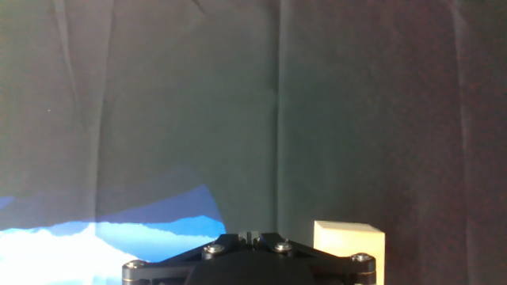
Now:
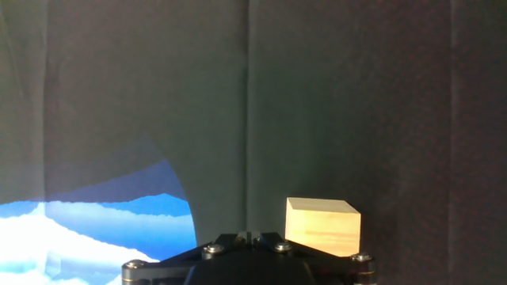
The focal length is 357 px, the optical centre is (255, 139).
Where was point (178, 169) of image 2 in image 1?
[215, 193]
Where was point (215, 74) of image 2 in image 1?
[250, 110]
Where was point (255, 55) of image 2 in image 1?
[285, 93]
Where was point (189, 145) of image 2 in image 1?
[226, 172]
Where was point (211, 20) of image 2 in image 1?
[246, 63]
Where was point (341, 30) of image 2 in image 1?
[360, 72]
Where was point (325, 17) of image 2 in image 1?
[346, 60]
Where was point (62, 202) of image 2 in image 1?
[111, 223]
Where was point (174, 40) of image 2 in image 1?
[215, 81]
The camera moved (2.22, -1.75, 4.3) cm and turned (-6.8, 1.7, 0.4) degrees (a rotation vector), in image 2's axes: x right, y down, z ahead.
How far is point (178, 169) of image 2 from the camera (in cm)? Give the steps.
In image 1: (215, 193)
Lens distortion: small
Corrected for the turn = (215, 193) rotated by (6.8, -1.7, -0.4) degrees = (205, 151)
Shift in x = 205 - 178 = 27 px
Pixels from centre = 205 - 255 = -50 px
Depth = (focal length * move right - pixels from centre * move ahead) / shift = (357 * 2.22 - (-50) * 4.3) / 27 = (792.54 - (-215)) / 27 = 1007.54 / 27 = 37.3 cm
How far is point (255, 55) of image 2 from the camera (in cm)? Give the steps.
In image 1: (285, 93)
Lens distortion: small
Corrected for the turn = (285, 93) rotated by (6.8, -1.7, -0.4) degrees = (274, 49)
Shift in x = 274 - 255 = 19 px
Pixels from centre = 274 - 255 = 19 px
Depth = (focal length * move right - pixels from centre * move ahead) / shift = (357 * 2.22 - 19 * 4.3) / 19 = (792.54 - 81.7) / 19 = 710.84 / 19 = 37.4 cm
